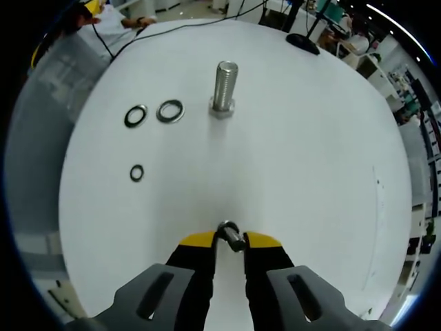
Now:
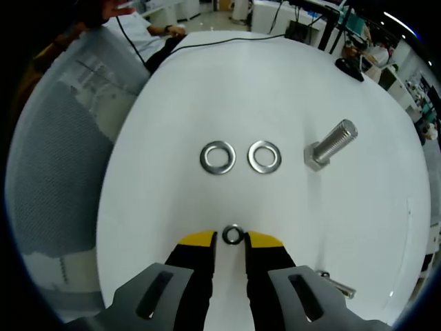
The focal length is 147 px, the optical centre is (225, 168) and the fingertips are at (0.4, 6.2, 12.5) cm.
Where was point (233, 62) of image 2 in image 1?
[182, 47]
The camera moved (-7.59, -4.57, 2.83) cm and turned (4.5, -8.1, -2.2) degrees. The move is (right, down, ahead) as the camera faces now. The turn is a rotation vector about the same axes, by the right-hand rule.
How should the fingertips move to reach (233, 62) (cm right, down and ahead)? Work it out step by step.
Match in image 1: (182, 47)
Lens distortion: too large to triangulate
Depth ≈ 20.5 cm
Right of the camera ≈ 1.3 cm
Down from the camera ≈ -18.3 cm
From the fingertips = (right, down, depth) - fingertips = (1.3, -18.3, 20.5) - (0.4, 6.2, 12.5) = (0.9, -24.5, 8.0) cm
Between the fingers? no
